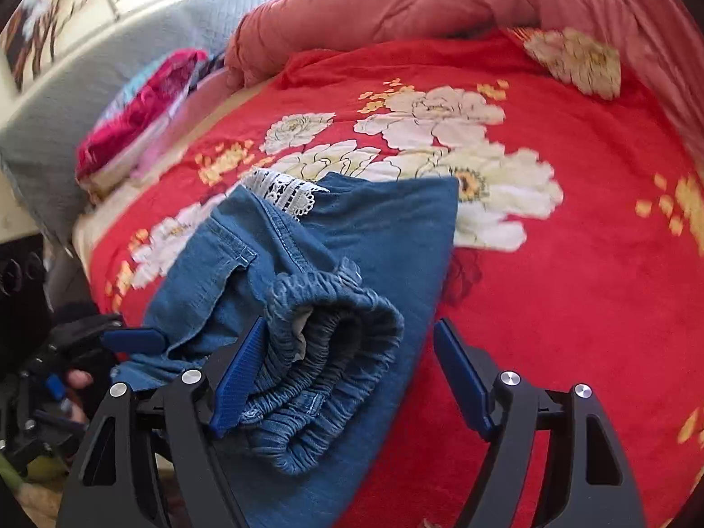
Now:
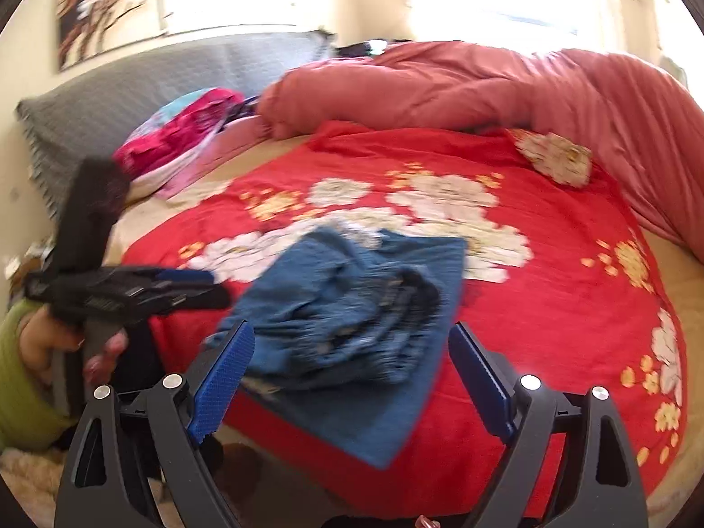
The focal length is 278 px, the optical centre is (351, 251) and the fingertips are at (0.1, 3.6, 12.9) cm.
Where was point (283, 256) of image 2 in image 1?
[187, 247]
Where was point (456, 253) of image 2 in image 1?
[439, 206]
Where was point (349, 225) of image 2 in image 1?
[278, 177]
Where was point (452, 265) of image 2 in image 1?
[431, 230]
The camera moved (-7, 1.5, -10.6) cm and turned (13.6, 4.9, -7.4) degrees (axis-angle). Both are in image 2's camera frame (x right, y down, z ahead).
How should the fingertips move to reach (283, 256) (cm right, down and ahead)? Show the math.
Match in image 1: (187, 247)
Lens distortion: too large to triangulate
Depth by eye: about 26.9 cm
Right of the camera = (x - centre x) * depth / focal length = (283 - 351) * 26.9 / 278 = -6.6 cm
Down from the camera = (y - centre y) * depth / focal length = (256 - 251) * 26.9 / 278 = 0.5 cm
From the fingertips = (right, down, depth) - fingertips = (-6.6, 0.5, 26.9) - (0.1, 3.6, 12.9) = (-6.7, -3.1, 14.0) cm
Is that point where the fingertips would close? no
